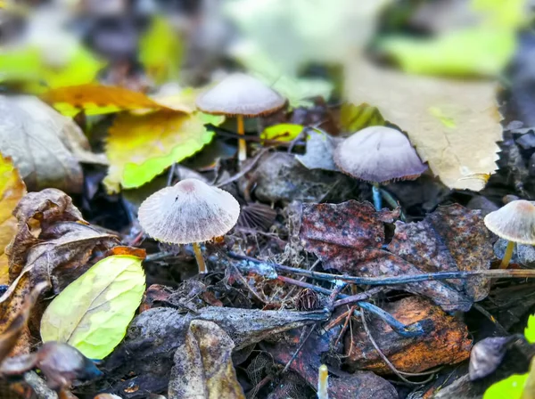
Depth of the dry stick at (386, 358) from the viewer, in meters? Number only.
=> 0.150
Could you check which is nearer to the camera, the beige dried leaf at (437, 118) or the fallen leaf at (174, 329)?
=> fallen leaf
From the camera's viewpoint, is the spot at (325, 110) closer in than the spot at (77, 310)? Reply YES or NO.
=> NO
The mushroom cap at (188, 213) closer than the spot at (292, 168)? Reply YES or NO.
=> YES
does the camera sit more than 0.4 m from the brown dry leaf at (363, 245)
Reply YES or NO.
=> NO
does the spot at (523, 233) exceed 0.069 m in distance from the camera
Reply YES or NO.
=> YES
Give the 3D distance separating the beige dried leaf at (437, 118) and the mushroom cap at (188, 213). (in meters) Number only.
=> 0.070
